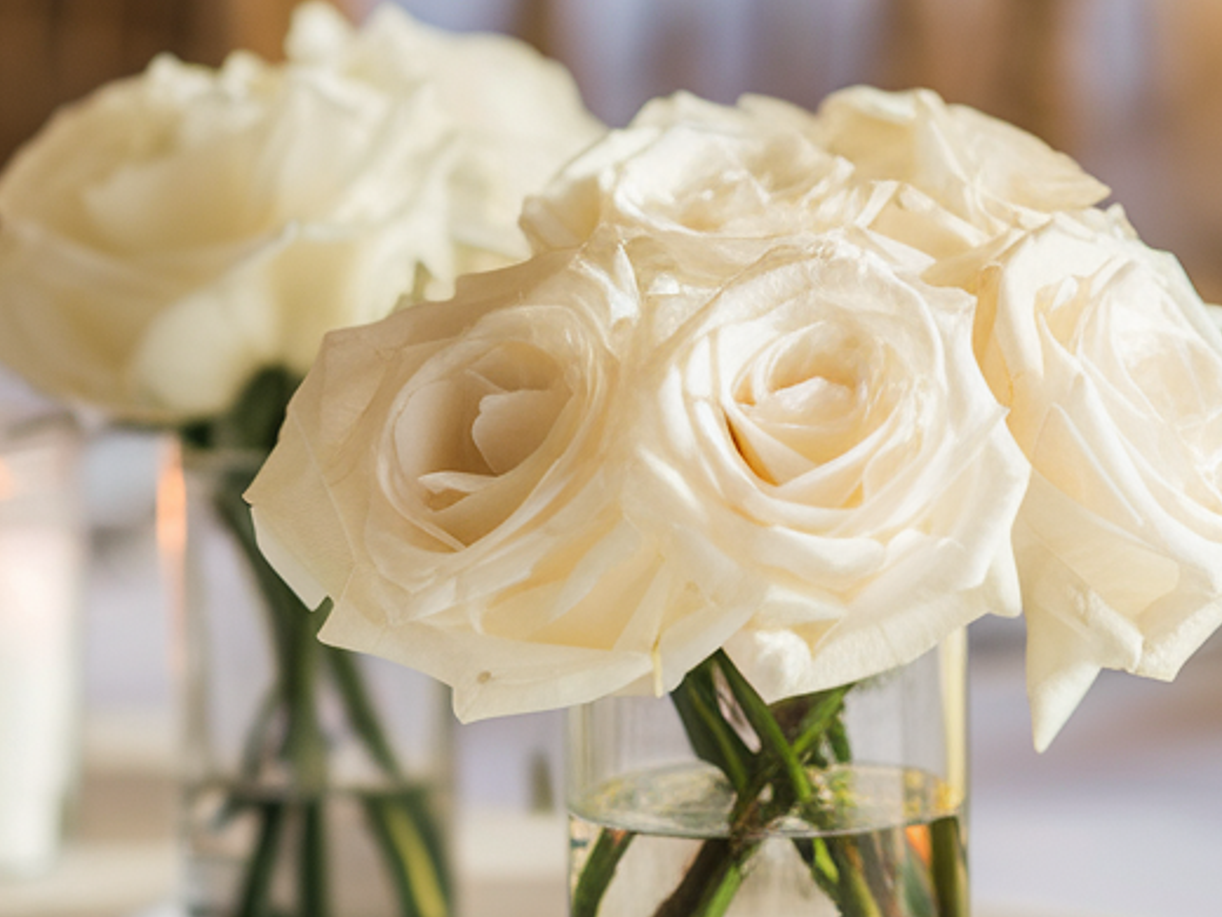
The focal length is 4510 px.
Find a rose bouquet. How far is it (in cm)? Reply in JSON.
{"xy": [786, 497], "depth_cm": 76.6}
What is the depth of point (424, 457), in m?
0.790
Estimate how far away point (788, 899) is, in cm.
83.2
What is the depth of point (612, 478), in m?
0.770
